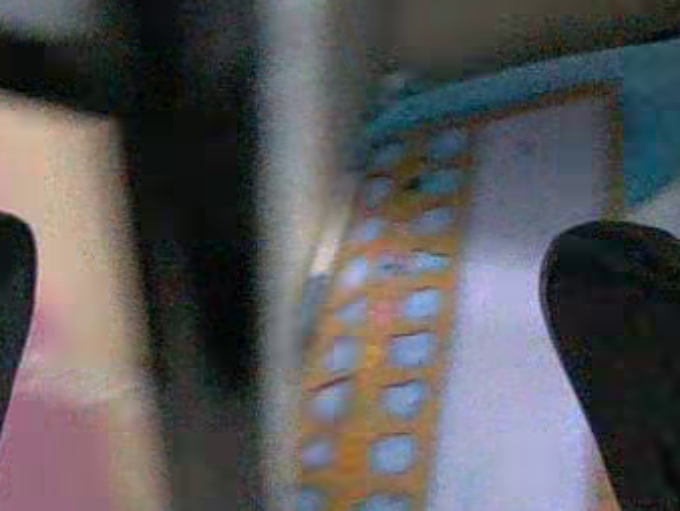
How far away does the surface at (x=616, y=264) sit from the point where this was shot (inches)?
approx. 3.6 in
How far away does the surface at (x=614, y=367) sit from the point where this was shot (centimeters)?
approx. 9.0 cm
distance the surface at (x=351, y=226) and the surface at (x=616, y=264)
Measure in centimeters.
approx. 57.4 cm
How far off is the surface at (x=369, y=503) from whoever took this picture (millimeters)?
approx. 506 mm
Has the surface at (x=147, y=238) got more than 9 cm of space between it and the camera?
yep
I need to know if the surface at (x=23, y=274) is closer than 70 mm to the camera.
nope
